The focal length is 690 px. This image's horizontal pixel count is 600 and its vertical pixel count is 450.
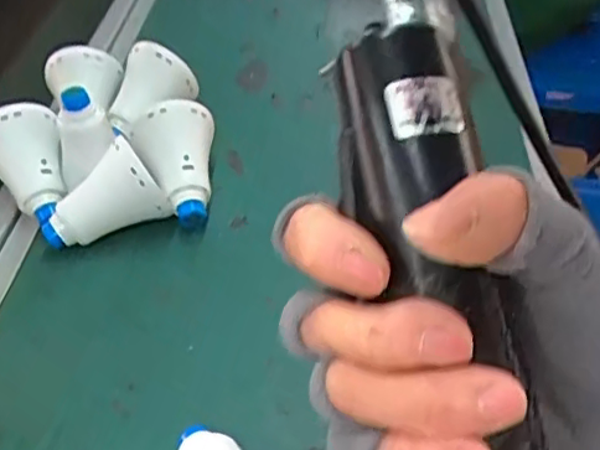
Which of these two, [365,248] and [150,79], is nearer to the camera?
[365,248]

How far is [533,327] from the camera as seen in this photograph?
19.1cm

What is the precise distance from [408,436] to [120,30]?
0.629 meters

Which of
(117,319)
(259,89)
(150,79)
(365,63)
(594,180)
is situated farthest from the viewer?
(594,180)

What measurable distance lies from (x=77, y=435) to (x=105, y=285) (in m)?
0.112

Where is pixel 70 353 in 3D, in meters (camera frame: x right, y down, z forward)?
(-0.140, 0.079, 0.421)

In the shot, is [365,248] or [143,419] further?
[143,419]

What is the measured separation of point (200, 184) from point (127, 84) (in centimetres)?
13.2

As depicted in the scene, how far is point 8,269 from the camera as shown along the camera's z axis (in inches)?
18.16

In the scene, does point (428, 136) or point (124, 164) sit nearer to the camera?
point (428, 136)

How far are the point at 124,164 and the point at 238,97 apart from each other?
7.64 inches

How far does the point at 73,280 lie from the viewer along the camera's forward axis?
1.516ft

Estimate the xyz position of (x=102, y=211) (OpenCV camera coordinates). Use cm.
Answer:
(-13.4, -0.9, 46.7)

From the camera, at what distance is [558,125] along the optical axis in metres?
1.432

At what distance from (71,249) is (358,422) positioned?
34.9 cm

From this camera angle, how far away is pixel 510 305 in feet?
0.611

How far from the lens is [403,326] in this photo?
6.89 inches

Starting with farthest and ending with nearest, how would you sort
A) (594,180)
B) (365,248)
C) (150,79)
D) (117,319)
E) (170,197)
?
(594,180)
(150,79)
(170,197)
(117,319)
(365,248)

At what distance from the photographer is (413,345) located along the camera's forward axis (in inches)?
6.87

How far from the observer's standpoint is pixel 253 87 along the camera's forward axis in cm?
62.5

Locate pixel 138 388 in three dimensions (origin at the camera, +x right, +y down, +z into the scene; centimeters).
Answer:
(-9.3, 9.4, 39.7)

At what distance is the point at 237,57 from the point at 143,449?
425mm

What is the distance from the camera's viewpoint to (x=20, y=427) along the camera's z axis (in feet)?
1.265
